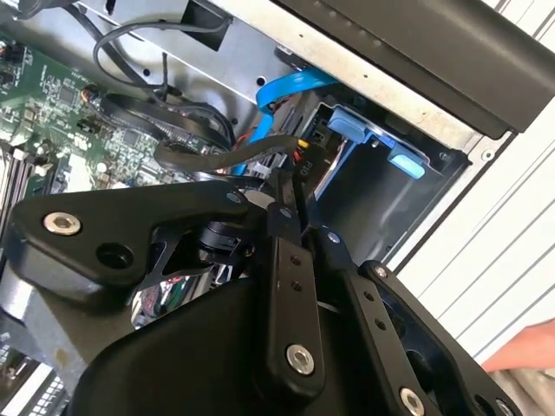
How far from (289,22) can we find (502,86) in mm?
85

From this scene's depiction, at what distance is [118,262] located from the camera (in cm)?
7.3

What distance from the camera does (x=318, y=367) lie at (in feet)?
0.217

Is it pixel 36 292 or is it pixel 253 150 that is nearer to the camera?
pixel 36 292

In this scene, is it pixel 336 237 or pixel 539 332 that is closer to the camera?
pixel 336 237

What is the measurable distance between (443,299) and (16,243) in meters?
0.396

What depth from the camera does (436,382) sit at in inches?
3.49

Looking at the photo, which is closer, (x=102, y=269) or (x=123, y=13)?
(x=102, y=269)

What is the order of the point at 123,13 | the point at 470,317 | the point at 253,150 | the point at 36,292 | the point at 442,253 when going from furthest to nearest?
the point at 470,317 → the point at 442,253 → the point at 123,13 → the point at 253,150 → the point at 36,292

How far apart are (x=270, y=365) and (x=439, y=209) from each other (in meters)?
0.123

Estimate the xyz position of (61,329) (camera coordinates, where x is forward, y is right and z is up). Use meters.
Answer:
(0.062, -0.039, -0.023)

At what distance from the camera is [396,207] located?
0.193m

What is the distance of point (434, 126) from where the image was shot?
13.7 centimetres

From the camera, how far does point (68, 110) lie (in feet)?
0.957

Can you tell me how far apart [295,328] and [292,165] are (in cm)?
10.1

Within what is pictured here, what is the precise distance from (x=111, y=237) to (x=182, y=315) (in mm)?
23

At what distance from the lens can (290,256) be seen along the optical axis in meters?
0.094

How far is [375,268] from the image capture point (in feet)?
0.382

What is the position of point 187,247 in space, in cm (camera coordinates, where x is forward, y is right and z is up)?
(10.7, -2.7, -1.3)

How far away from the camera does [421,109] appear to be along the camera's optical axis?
0.135 metres

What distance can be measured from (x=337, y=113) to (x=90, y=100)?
0.220 metres

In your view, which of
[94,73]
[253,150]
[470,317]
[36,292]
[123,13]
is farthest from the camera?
[470,317]

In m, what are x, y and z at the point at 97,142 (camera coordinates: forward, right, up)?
(0.301, -0.158, 0.057)
